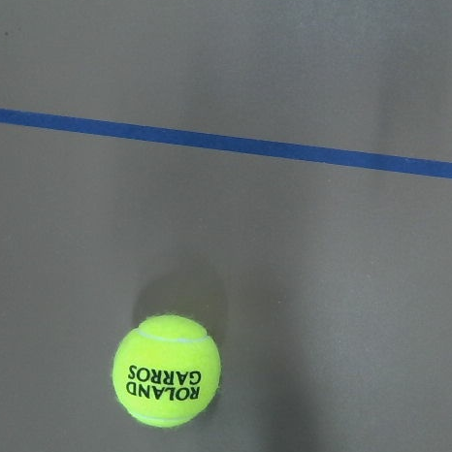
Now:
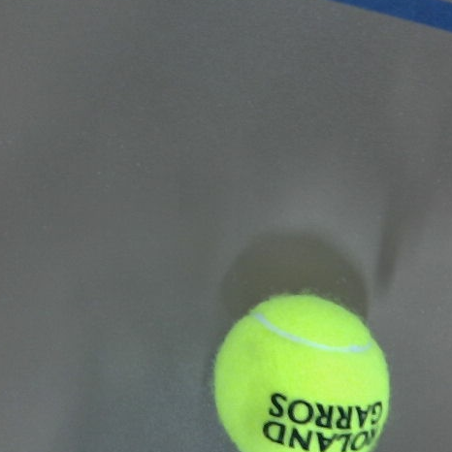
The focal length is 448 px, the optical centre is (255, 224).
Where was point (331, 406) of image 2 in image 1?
[160, 371]
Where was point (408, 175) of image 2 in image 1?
[233, 238]
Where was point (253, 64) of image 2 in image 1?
[135, 184]
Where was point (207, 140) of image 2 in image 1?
[115, 228]
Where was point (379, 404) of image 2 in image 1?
[197, 373]
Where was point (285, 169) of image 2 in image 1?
[161, 241]
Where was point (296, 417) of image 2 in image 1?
[140, 377]
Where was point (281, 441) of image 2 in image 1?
[135, 393]
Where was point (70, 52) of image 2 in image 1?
[40, 189]
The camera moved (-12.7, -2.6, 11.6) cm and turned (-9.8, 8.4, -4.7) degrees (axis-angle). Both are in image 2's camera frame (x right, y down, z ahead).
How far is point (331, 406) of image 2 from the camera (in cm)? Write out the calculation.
In image 1: (160, 371)
Lens distortion: small
Without the rotation = (160, 371) rotated by (9.8, -8.4, 4.7) degrees = (85, 283)
Parallax in x = 85 - 331 = -246 px
Pixels from centre = 85 - 255 = -170 px
Depth = (focal length · move right - pixels from centre · move ahead) / parallax = (448 · (-12.7) - (-170) · 11.6) / (-246) = (-5689.6 - (-1972)) / (-246) = -3717.6 / (-246) = 15.1 cm
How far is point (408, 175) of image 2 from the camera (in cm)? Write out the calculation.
In image 1: (233, 238)
Lens distortion: small
Without the rotation = (233, 238) rotated by (9.8, -8.4, 4.7) degrees = (168, 156)
Parallax in x = 168 - 408 = -240 px
Pixels from centre = 168 - 255 = -87 px
Depth = (focal length · move right - pixels from centre · move ahead) / parallax = (448 · (-12.7) - (-87) · 11.6) / (-240) = (-5689.6 - (-1009.2)) / (-240) = -4680.4 / (-240) = 19.5 cm
